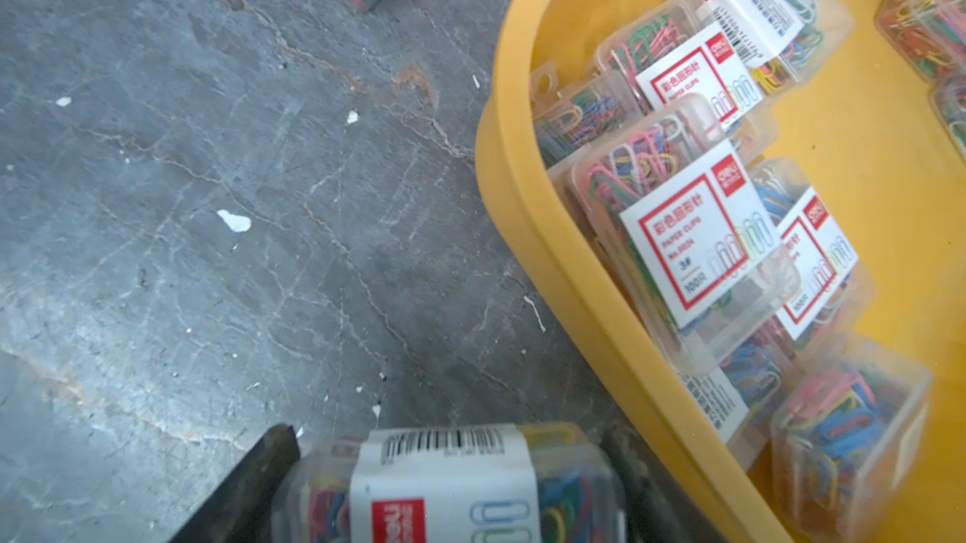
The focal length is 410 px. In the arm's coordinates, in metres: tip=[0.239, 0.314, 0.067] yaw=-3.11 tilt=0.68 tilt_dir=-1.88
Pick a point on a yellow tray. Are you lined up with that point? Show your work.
Yellow tray: pixel (893, 193)
Spot straight below the gripper: (451, 447)
Error right in the image ≈ 0.251 m
Error up in the image ≈ 0.081 m
Image right, in the arm's axes = (cos(yaw), sin(yaw)) = (cos(-3.11), sin(-3.11)) = (-1.000, -0.032)
Image up, in the arm's axes = (-sin(yaw), cos(yaw)) = (0.032, -1.000)
Move = error right · image right + error up · image up = 0.251 · (-1.000, -0.032) + 0.081 · (0.032, -1.000) = (-0.248, -0.089) m
New position = tip + move = (0.239, 0.314) + (-0.248, -0.089) = (-0.009, 0.225) m
Length of the move = √((-0.248)² + (-0.089)²) = 0.263 m
Lined up (within 0.02 m)? 0.263 ≥ 0.02, so no
